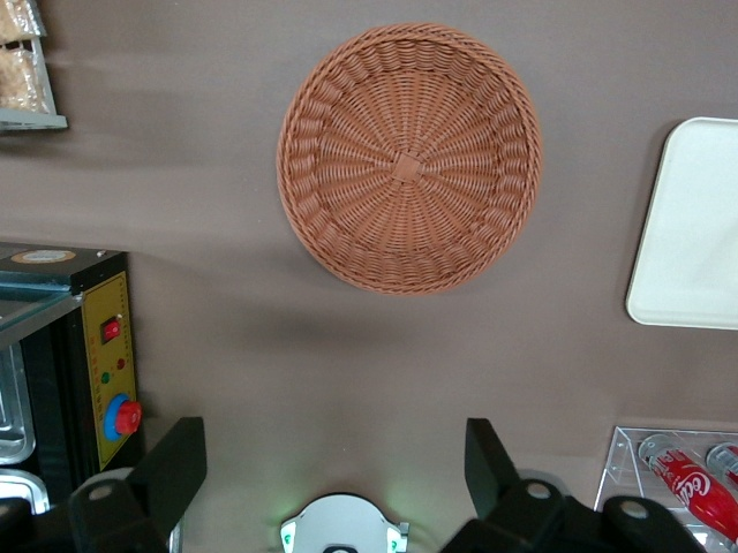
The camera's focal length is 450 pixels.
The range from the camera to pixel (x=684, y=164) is 55.3 centimeters.
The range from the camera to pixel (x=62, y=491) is 52.3 centimeters.
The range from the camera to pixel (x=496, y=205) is 53.5 centimeters.
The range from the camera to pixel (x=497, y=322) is 61.2 centimeters.
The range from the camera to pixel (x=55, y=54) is 50.7 centimeters.
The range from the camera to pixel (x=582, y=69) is 52.2 centimeters.
